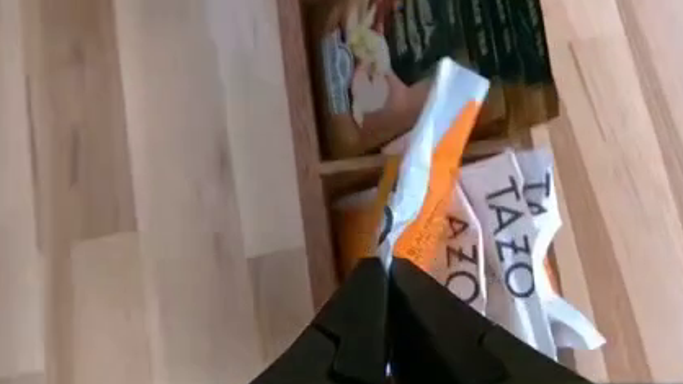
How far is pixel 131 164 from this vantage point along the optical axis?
0.229 metres

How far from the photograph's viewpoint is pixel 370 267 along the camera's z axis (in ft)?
0.330

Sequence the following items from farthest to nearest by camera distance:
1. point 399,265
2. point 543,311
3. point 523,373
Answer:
point 543,311
point 399,265
point 523,373

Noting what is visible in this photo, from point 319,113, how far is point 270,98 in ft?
0.151

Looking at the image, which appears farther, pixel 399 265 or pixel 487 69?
pixel 487 69

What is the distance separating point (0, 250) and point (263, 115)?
0.125 m

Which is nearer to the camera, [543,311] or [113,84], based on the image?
[543,311]

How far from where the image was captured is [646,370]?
0.206 m

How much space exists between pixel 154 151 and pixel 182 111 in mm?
21

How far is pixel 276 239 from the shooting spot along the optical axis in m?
0.221

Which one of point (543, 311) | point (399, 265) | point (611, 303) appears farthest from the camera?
point (611, 303)

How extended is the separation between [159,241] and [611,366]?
188 millimetres

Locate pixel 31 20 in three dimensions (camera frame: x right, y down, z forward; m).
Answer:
(-0.142, -0.079, 0.242)

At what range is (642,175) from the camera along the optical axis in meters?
0.220

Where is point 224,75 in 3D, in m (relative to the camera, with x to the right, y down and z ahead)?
(-0.051, -0.051, 0.235)

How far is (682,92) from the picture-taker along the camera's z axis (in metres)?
0.225

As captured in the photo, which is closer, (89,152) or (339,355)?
(339,355)

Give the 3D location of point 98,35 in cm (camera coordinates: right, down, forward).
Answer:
(-11.0, -7.1, 24.0)

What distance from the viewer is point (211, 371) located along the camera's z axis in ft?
0.696

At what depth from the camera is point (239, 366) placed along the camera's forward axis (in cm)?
21.2

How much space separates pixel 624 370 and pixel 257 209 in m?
0.158

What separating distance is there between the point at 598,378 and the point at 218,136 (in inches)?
7.16

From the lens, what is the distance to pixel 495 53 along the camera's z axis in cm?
16.3
